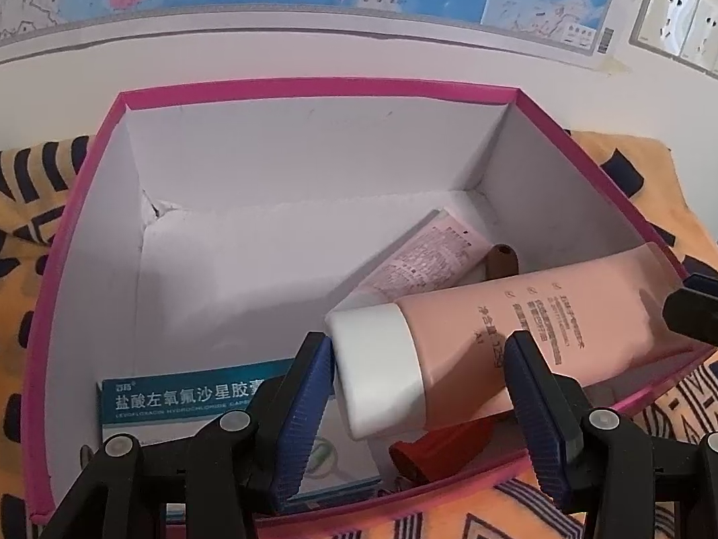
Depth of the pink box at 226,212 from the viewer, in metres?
Maybe 0.284 m.
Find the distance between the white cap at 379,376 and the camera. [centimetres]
Its depth is about 11.0 cm.
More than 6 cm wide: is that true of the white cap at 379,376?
no
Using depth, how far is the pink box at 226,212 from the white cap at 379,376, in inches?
Around 8.9 in, point to point.
